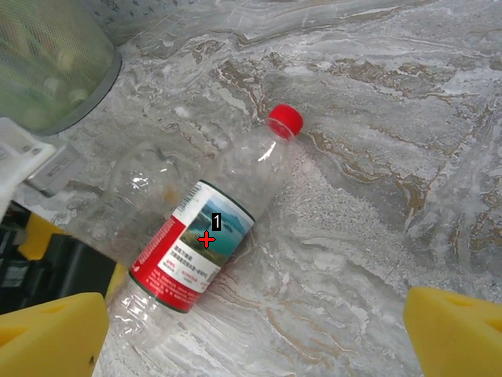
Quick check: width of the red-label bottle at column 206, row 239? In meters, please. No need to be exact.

0.06 metres

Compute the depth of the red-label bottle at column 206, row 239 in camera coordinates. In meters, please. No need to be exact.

0.23 metres

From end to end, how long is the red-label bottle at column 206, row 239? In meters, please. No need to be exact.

0.09 metres

